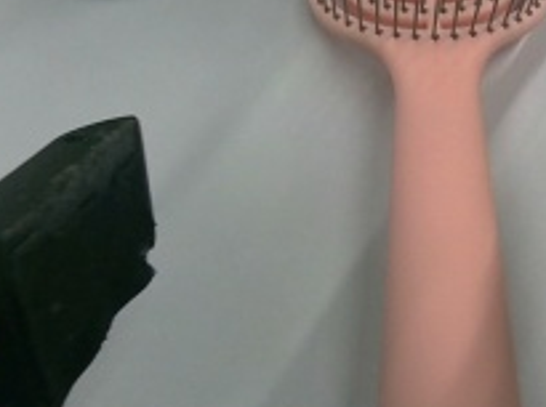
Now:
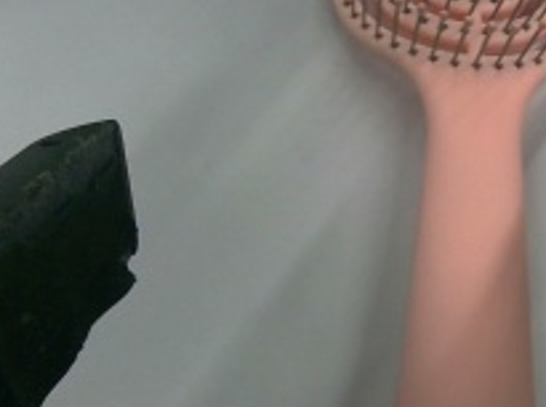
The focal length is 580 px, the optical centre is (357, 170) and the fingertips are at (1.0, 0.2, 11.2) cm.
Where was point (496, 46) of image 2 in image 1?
[453, 20]
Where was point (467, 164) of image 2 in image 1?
[429, 124]
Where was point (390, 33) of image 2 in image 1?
[357, 19]
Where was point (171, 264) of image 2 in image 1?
[184, 265]
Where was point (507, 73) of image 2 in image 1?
[463, 41]
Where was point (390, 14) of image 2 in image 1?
[356, 4]
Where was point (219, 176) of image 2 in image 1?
[218, 170]
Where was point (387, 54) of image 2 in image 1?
[356, 37]
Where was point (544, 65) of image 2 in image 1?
[497, 33]
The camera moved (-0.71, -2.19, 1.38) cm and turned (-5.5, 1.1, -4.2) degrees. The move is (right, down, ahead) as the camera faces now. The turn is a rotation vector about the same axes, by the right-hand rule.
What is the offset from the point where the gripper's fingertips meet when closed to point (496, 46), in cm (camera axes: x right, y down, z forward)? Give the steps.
Match in image 1: (453, 20)
Lens distortion: small
With the camera's turn undone = (453, 20) rotated by (5.5, -1.1, 4.2) degrees = (457, -33)
Disparity in y = -33 - 46 = -79 px
Pixels from centre = -33 - 170 = -203 px
Depth = (focal length * move down - pixels from centre * move ahead) / disparity = (580 * (-2.19) - (-203) * 1.38) / (-79) = (-1270.2 - (-280.14)) / (-79) = -990.06 / (-79) = 12.5 cm
Right of the camera = (x - centre x) * depth / focal length = (496 - 357) * 12.5 / 580 = 3.0 cm
Down from the camera = (y - centre y) * depth / focal length = (46 - 170) * 12.5 / 580 = -2.7 cm
Offset = (right, down, depth) - fingertips = (3.0, -2.7, 12.5) - (1.0, 0.2, 11.2) = (2.0, -2.9, 1.3) cm
Between the fingers? no
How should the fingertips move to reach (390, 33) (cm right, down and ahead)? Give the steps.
Match in image 1: (357, 19)
Lens distortion: small
With the camera's turn undone = (357, 19) rotated by (5.5, -1.1, 4.2) degrees = (359, -42)
Disparity in y = -42 - 33 = -75 px
Pixels from centre = -42 - 170 = -212 px
Depth = (focal length * move down - pixels from centre * move ahead) / disparity = (580 * (-2.19) - (-212) * 1.38) / (-75) = (-1270.2 - (-292.56)) / (-75) = -977.64 / (-75) = 13.0 cm
Right of the camera = (x - centre x) * depth / focal length = (390 - 357) * 13.0 / 580 = 0.7 cm
Down from the camera = (y - centre y) * depth / focal length = (33 - 170) * 13.0 / 580 = -3.1 cm
Offset = (right, down, depth) - fingertips = (0.7, -3.1, 13.0) - (1.0, 0.2, 11.2) = (-0.3, -3.3, 1.8) cm
Between the fingers? no
